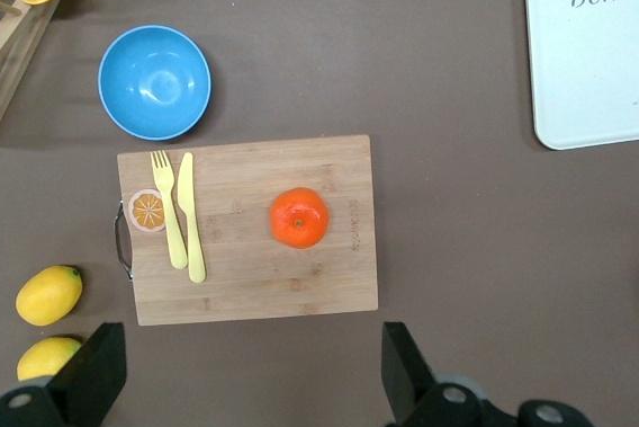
fingertips → the cutting board at (260, 277)	42.8 centimetres
lateral correction for the orange at (297, 212)	right
forward distance from fingertips along the tool axis to the orange at (297, 212)	34.9 centimetres
